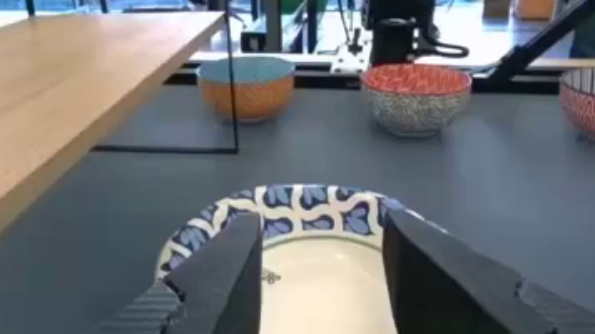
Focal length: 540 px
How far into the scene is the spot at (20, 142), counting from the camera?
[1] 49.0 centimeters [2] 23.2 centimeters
2
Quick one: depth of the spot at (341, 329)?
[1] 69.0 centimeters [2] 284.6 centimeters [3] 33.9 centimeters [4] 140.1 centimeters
3
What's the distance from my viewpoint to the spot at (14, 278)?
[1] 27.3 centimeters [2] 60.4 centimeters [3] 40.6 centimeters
3
